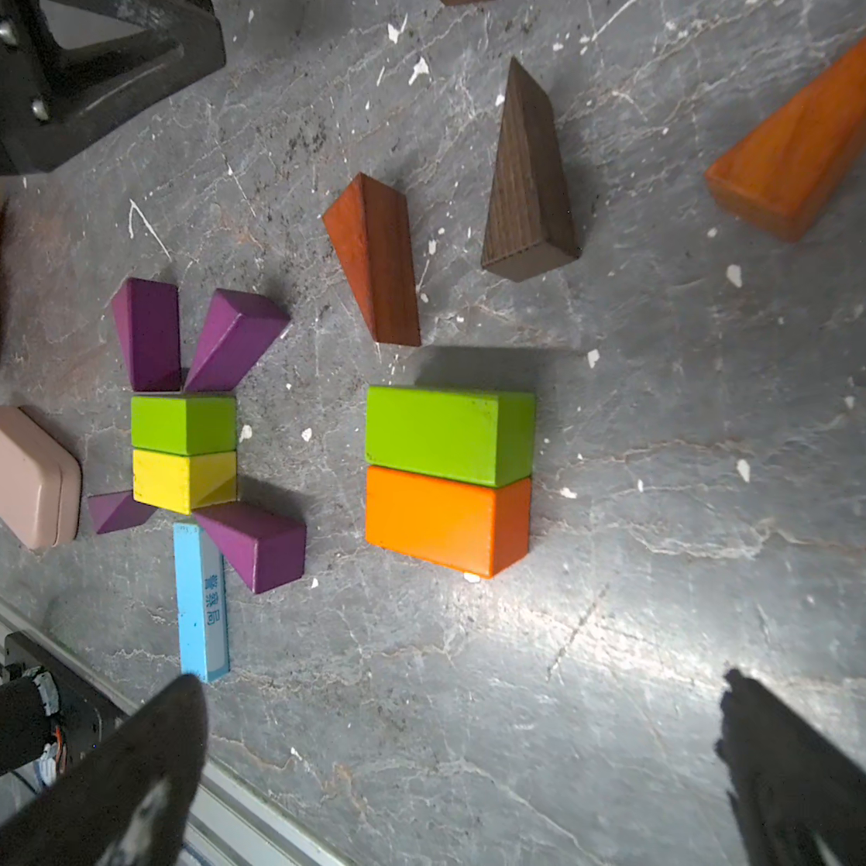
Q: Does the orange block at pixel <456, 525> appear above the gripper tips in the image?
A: yes
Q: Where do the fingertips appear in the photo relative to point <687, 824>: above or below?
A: above
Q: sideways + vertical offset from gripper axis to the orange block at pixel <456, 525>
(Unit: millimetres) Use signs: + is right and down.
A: (-7, 32)
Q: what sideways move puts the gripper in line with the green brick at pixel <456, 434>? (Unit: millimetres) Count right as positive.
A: -8
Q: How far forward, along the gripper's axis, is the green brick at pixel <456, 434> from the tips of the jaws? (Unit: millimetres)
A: 99
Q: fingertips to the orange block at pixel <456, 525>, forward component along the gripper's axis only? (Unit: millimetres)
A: 86
